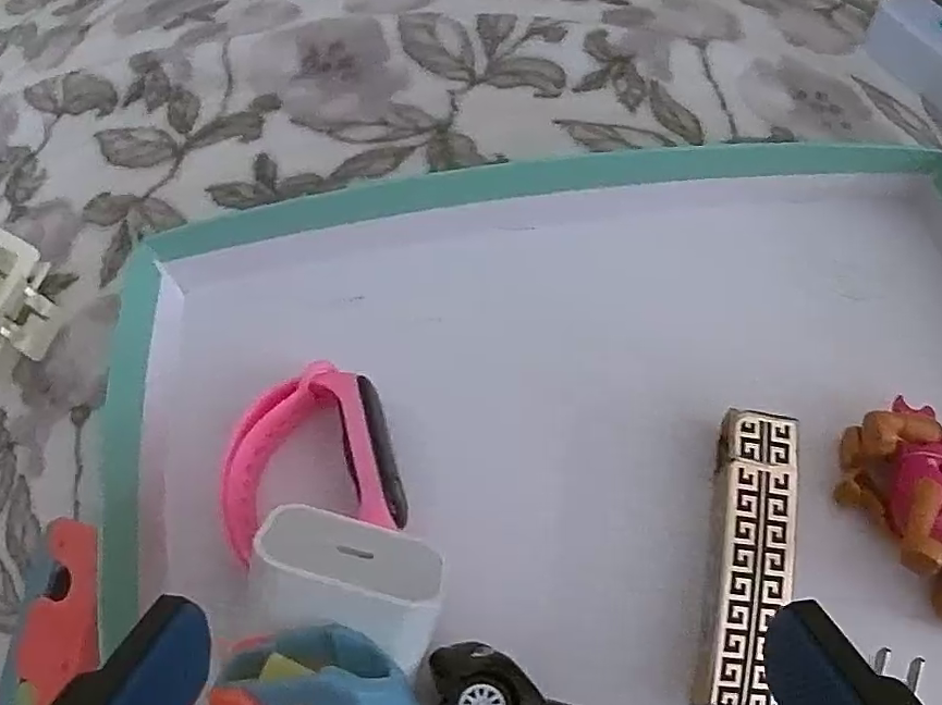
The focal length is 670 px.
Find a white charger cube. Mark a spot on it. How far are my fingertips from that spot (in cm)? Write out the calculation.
Where the fingertips would meet: pixel (487, 590), depth ≈ 12.9 cm
White charger cube: pixel (320, 564), depth ≈ 13.5 cm
Forward = object depth - fingertip depth = 13.5 - 12.9 = 0.6 cm
Right of the fingertips ≈ -3.5 cm
Down from the fingertips ≈ -0.3 cm
Distance = sqrt(forward^2 + right^2 + down^2) = sqrt(0.6^2 + (-3.5)^2 + (-0.3)^2) = 3.6 cm
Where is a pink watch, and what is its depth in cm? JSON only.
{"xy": [279, 411], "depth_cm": 18.2}
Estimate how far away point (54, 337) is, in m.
0.222
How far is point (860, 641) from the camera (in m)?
0.160
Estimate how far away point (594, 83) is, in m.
0.253
